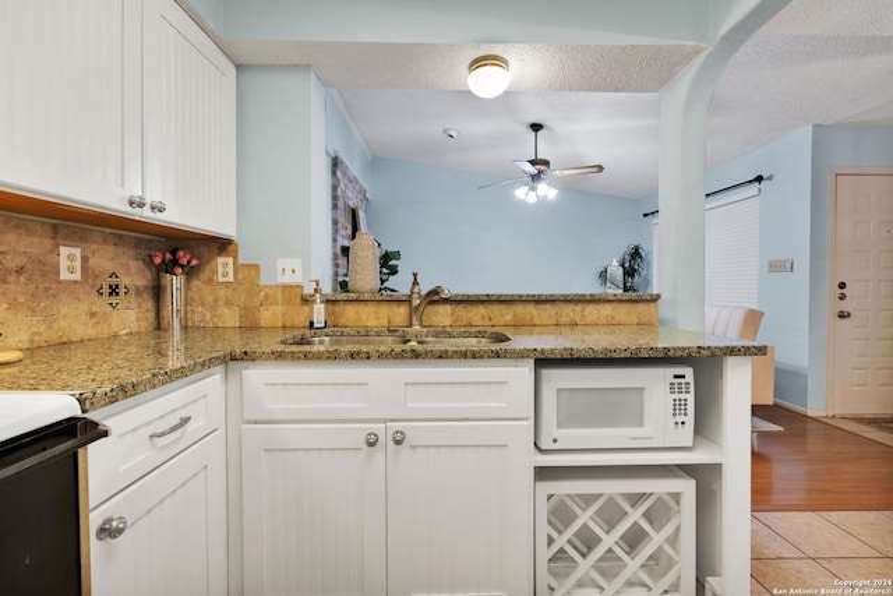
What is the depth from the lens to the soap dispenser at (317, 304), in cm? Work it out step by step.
Edges: (318, 279), (318, 329)
True span parallel to the image plane ≈ 20.7 cm
Span in the image = 329 − 279 = 50 px
Focal length ≈ 470 px
Distance = focal length × true span / span in the image = 470 × 20.7 / 50 = 194.6 cm
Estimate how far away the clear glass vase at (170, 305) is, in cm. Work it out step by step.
Edges: (172, 274), (172, 330)
True span parallel to the image plane ≈ 22.9 cm
Span in the image = 330 − 274 = 56 px
Distance = focal length × true span / span in the image = 470 × 22.9 / 56 = 192.2 cm
